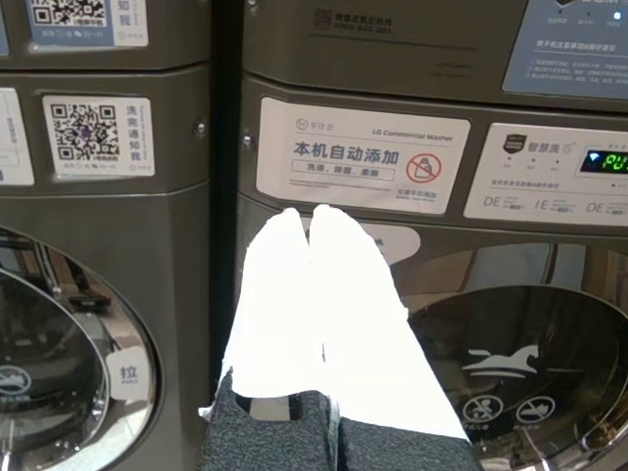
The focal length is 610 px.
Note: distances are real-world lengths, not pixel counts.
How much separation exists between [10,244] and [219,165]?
0.802 ft

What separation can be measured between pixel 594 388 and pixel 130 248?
24.93 inches

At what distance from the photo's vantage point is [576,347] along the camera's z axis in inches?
31.06

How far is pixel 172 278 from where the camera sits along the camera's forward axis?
0.707 metres

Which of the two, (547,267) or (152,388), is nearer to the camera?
(547,267)

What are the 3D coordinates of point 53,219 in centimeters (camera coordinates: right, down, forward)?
(-27.7, -1.8, 62.6)

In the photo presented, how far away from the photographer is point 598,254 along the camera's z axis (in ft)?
2.223

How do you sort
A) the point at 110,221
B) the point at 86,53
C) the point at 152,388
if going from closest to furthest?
the point at 86,53 < the point at 110,221 < the point at 152,388

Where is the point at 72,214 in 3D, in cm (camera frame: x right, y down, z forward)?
(-25.6, -2.3, 62.7)

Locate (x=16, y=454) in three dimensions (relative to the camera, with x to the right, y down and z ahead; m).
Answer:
(-0.443, 0.325, 0.864)

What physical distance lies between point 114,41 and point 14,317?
0.383m

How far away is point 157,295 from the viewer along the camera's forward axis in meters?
0.716

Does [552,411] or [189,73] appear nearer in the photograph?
[189,73]

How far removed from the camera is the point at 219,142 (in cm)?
64.4

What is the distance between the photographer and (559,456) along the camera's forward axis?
36.27 inches

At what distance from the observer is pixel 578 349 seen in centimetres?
79.2

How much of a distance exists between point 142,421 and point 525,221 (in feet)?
1.867

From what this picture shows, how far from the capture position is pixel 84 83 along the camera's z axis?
54.5cm

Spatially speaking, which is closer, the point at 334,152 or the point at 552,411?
the point at 334,152

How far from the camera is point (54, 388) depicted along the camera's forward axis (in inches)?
31.35

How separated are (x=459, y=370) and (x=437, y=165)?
31.5 centimetres

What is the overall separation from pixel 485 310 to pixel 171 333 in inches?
14.91

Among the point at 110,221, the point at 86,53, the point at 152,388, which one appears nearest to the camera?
the point at 86,53
